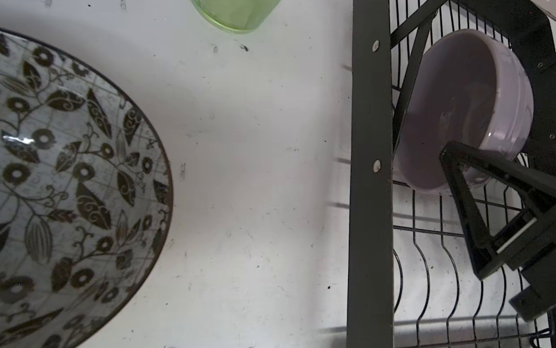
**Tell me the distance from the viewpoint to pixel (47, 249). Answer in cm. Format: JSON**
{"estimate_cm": 15.5}

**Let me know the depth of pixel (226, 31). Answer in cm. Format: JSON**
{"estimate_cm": 25.6}

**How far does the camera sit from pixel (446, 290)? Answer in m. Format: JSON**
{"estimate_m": 0.268}

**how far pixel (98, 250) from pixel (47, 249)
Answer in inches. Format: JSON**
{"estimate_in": 0.8}

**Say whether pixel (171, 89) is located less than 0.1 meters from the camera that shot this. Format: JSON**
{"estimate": false}

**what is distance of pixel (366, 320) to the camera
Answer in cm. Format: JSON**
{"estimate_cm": 18.0}

